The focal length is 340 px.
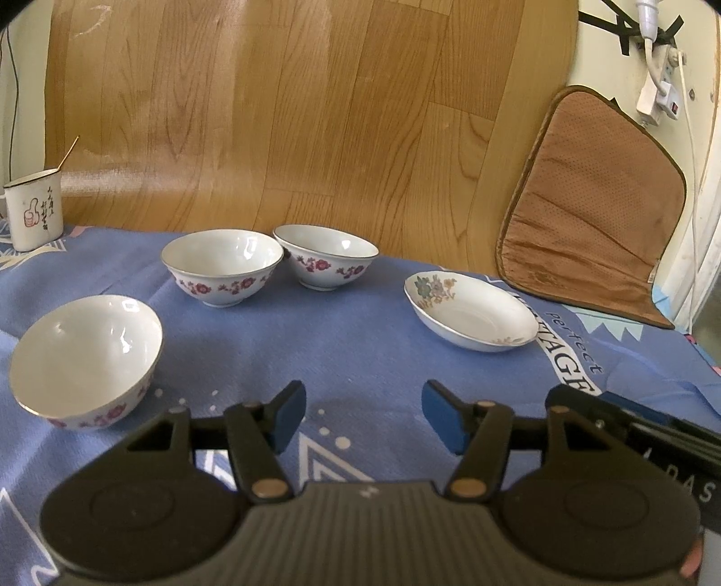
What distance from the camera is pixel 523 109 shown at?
0.343 m

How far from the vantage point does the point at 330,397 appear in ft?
0.592

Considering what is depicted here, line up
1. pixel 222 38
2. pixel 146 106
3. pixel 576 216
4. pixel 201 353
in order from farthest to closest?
pixel 576 216
pixel 146 106
pixel 222 38
pixel 201 353

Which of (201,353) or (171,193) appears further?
(171,193)

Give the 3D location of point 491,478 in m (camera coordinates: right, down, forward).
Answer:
(0.026, 0.036, 0.062)

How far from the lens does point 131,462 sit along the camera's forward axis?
0.189ft

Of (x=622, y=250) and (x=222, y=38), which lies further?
(x=622, y=250)

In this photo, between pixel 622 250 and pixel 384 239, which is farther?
pixel 622 250

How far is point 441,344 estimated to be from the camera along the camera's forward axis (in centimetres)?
24.3

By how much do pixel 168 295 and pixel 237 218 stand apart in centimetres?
17.6

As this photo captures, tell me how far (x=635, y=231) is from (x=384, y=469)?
0.553 m

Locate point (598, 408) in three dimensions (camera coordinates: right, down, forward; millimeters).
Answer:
(100, 43, 117)

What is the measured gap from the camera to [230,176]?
37.4 cm

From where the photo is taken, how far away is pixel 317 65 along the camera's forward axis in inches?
12.22

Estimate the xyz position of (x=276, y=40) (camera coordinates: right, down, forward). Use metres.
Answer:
(-0.109, -0.315, 0.287)

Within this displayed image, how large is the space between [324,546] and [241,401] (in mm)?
133

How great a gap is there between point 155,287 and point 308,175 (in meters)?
0.233

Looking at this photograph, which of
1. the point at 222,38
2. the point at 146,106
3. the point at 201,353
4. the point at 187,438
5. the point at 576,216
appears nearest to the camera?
the point at 187,438

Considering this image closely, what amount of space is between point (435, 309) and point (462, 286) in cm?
4.7

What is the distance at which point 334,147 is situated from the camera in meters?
0.369

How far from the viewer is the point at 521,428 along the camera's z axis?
8.7 centimetres

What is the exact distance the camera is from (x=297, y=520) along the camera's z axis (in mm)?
50

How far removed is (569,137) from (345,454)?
17.90 inches
